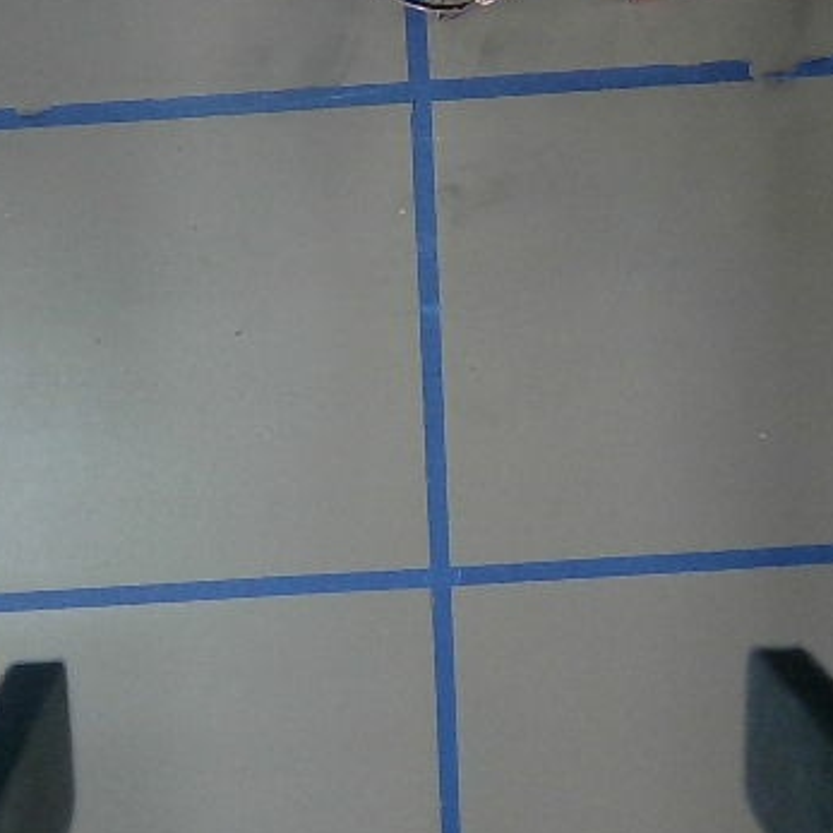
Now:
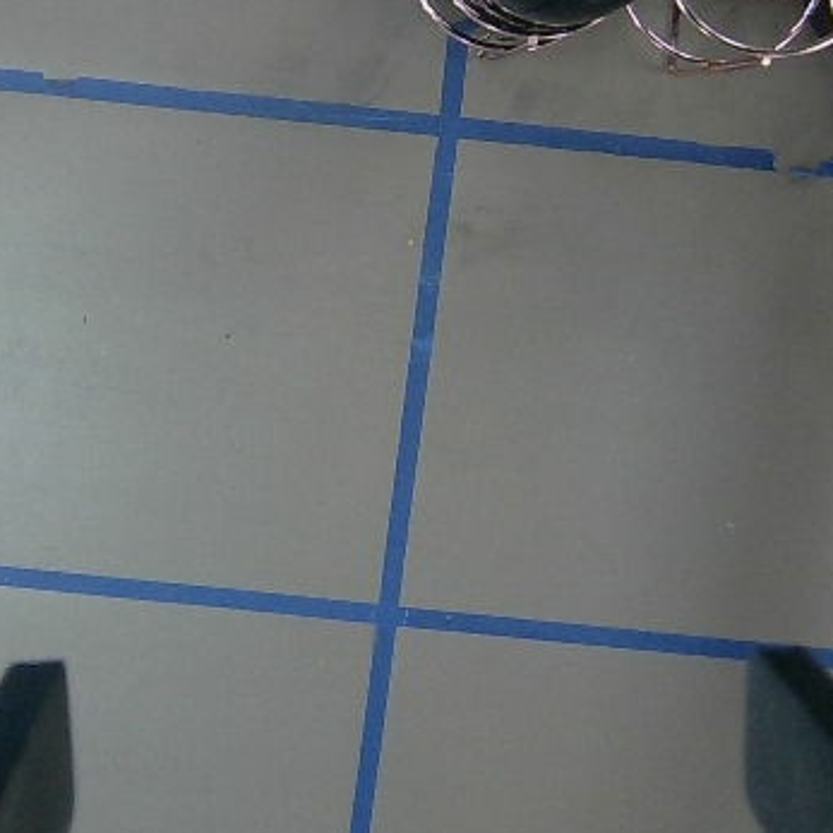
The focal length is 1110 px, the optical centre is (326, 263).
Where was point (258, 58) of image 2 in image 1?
[221, 57]
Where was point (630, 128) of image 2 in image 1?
[599, 62]
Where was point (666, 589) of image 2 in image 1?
[710, 508]
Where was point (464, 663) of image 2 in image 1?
[524, 612]
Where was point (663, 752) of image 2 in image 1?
[733, 667]
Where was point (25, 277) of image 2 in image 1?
[33, 309]
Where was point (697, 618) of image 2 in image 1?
[745, 531]
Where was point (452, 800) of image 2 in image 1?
[534, 745]
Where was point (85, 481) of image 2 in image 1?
[126, 496]
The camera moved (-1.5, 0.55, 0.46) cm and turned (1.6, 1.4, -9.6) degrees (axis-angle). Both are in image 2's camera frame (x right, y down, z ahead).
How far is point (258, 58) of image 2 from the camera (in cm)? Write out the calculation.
In image 1: (221, 57)
Lens distortion: small
With the camera's turn undone = (221, 57) rotated by (-1.6, -1.4, 9.6) degrees = (227, 72)
Shift in x = 227 - 258 = -31 px
Pixels from centre = 227 - 326 = -99 px
Depth = (focal length × move right - pixels from centre × move ahead) / shift = (1110 × (-1.5) - (-99) × 0.46) / (-31) = (-1665 - (-45.54)) / (-31) = -1619.46 / (-31) = 52.2 cm
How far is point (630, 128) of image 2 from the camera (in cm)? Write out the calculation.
In image 1: (599, 62)
Lens distortion: small
With the camera's turn undone = (599, 62) rotated by (-1.6, -1.4, 9.6) degrees = (596, 140)
Shift in x = 596 - 630 = -34 px
Pixels from centre = 596 - 326 = 270 px
Depth = (focal length × move right - pixels from centre × move ahead) / shift = (1110 × (-1.5) - 270 × 0.46) / (-34) = (-1665 - 124.2) / (-34) = -1789.2 / (-34) = 52.6 cm
